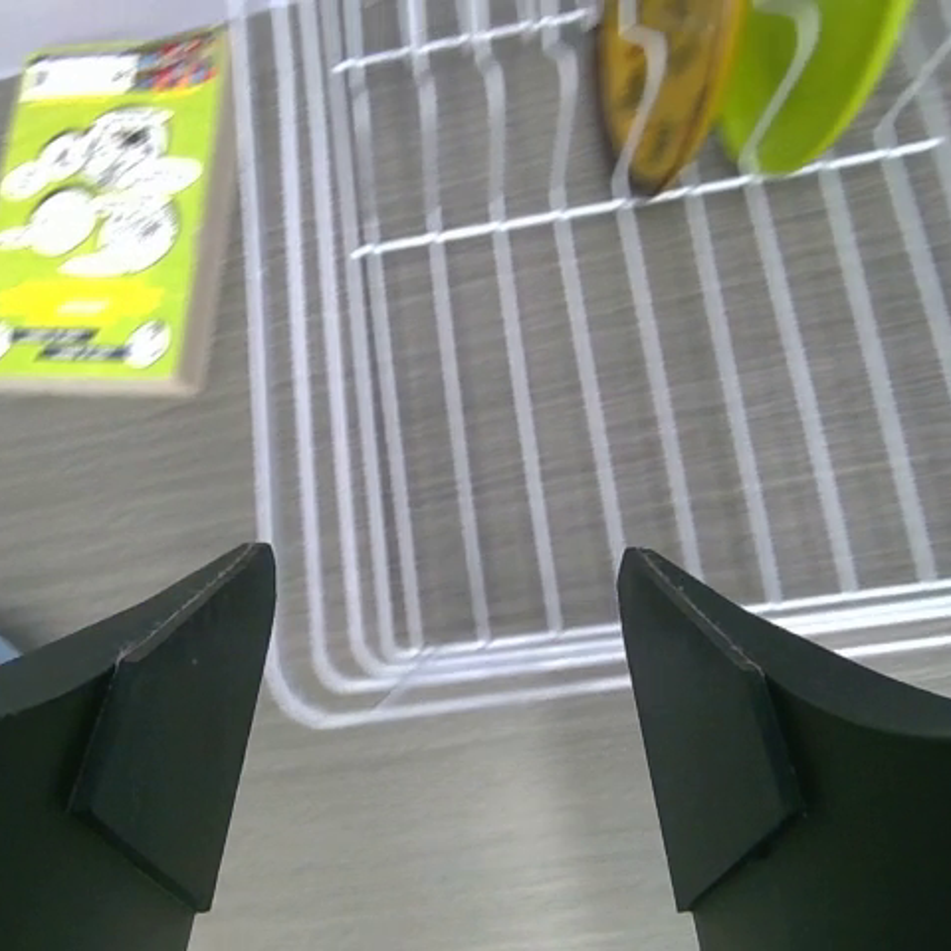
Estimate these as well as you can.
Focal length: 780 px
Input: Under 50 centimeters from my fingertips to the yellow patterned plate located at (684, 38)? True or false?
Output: true
